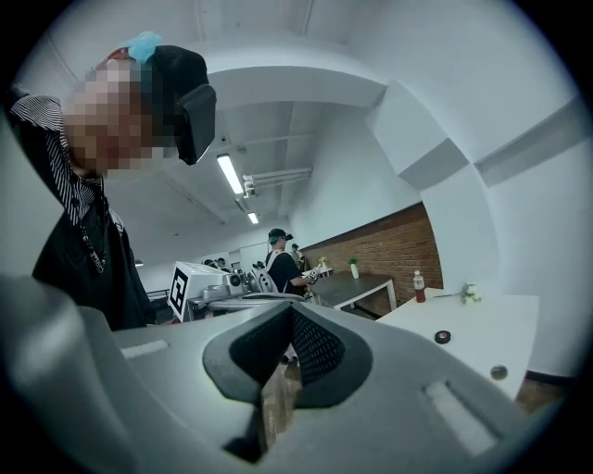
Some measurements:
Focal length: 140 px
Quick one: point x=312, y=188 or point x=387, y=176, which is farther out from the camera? point x=312, y=188
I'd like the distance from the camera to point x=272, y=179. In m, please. 2.29 m
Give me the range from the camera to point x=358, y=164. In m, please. 1.23 m
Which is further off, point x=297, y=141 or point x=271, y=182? point x=271, y=182
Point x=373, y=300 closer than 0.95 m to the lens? no
